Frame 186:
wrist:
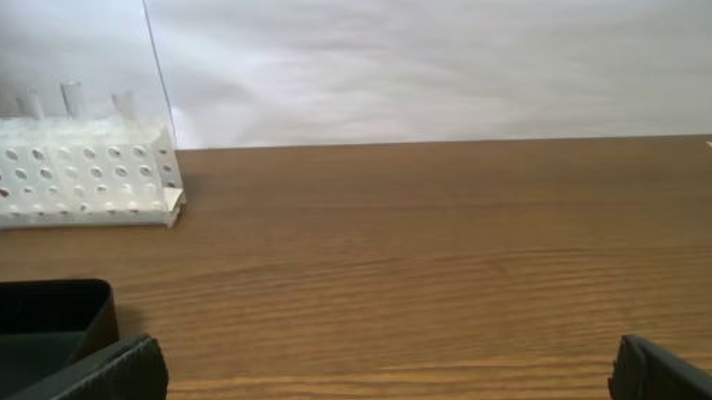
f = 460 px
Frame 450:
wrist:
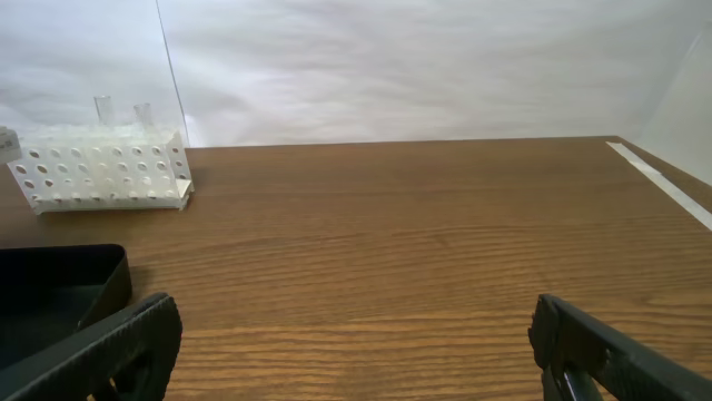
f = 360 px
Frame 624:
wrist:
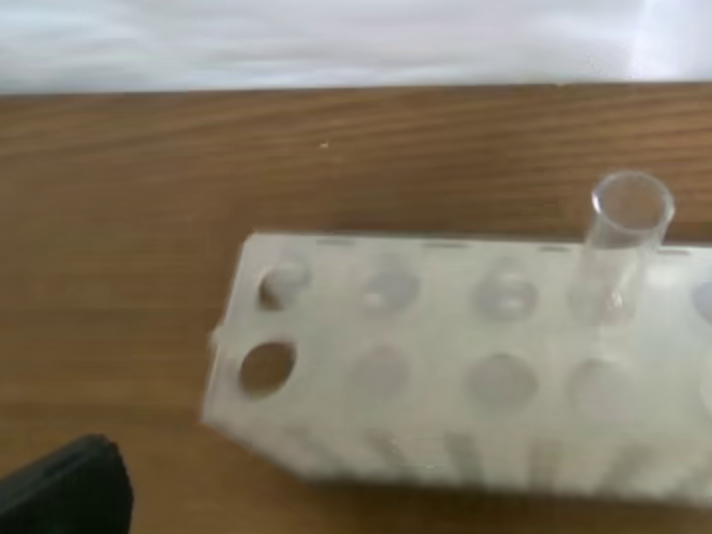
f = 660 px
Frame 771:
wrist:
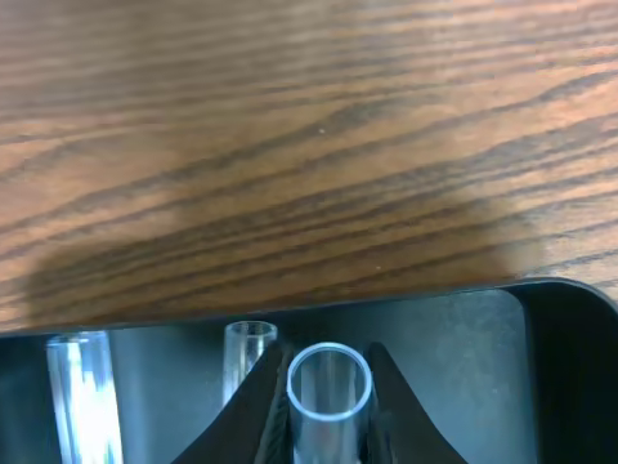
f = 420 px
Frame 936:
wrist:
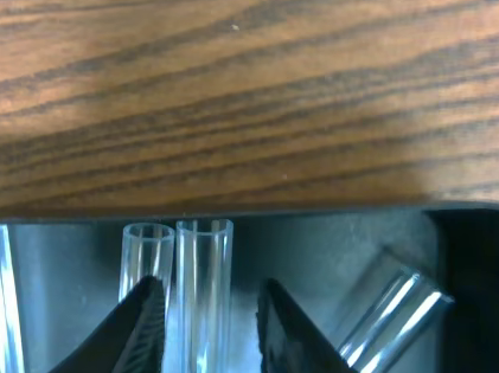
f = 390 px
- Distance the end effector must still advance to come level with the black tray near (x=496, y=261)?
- 11 mm
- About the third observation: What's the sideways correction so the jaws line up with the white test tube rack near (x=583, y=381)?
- right: 31 mm
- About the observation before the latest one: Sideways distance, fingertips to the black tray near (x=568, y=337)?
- right: 70 mm
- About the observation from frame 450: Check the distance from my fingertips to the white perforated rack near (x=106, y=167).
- 440 mm
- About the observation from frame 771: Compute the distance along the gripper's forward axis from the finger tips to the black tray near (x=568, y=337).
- 27 mm
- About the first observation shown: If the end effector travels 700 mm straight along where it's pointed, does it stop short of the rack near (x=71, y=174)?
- no
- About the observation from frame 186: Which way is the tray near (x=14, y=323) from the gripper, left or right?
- left
